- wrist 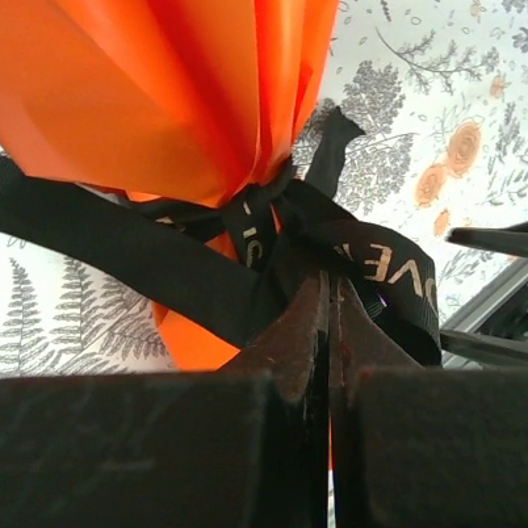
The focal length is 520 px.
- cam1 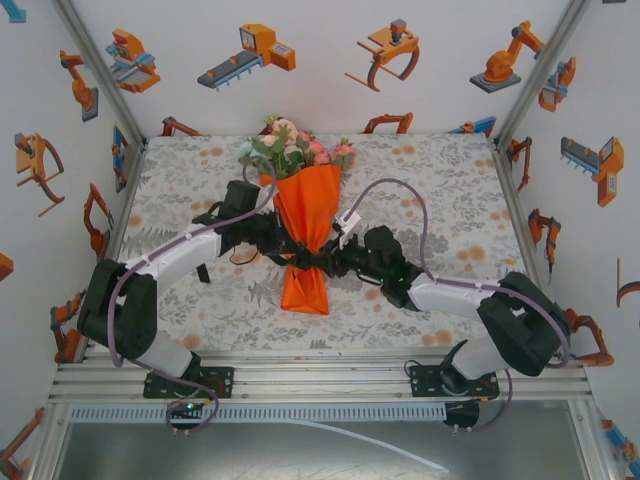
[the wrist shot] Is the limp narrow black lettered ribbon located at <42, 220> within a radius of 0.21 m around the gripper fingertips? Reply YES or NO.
YES.
